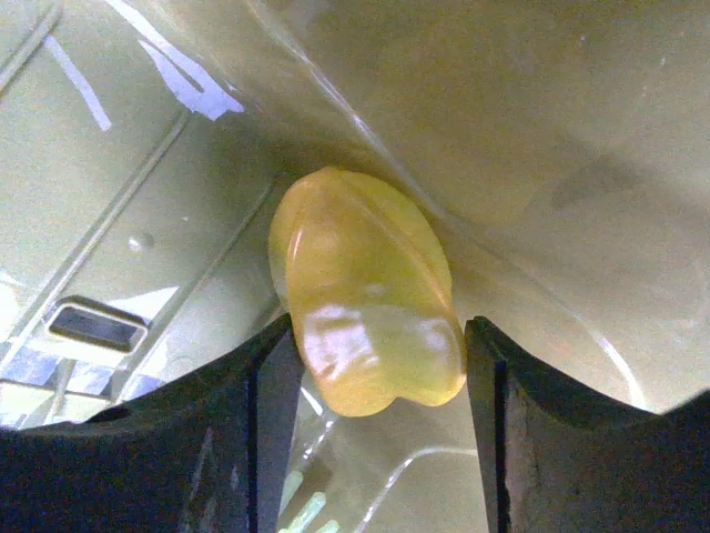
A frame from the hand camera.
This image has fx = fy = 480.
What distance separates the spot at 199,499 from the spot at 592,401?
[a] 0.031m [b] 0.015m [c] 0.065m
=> [c] 0.065m
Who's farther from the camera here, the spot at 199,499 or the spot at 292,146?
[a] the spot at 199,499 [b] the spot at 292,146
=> [b] the spot at 292,146
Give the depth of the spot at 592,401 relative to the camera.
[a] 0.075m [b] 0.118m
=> [a] 0.075m
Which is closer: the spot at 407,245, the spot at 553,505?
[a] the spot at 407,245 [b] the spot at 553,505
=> [b] the spot at 553,505
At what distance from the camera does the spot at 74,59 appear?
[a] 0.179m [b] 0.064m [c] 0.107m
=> [c] 0.107m
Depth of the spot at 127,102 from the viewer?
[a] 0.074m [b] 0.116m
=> [b] 0.116m
